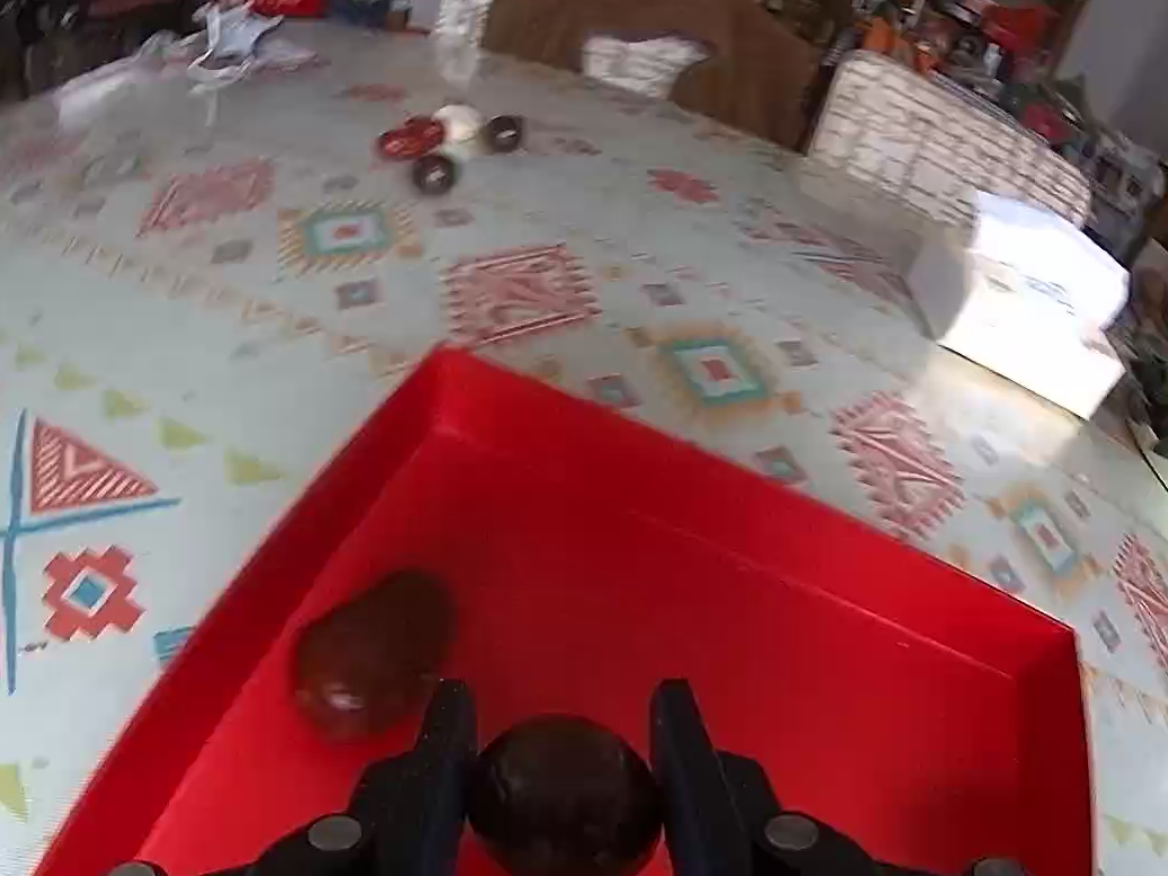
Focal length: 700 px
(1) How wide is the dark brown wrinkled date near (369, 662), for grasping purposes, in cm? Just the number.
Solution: 2.8
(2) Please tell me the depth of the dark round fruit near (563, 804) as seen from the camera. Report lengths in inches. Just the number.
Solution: 3.7
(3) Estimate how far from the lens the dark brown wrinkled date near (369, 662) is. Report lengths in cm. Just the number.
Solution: 14.2
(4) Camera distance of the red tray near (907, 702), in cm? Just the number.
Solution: 19.8
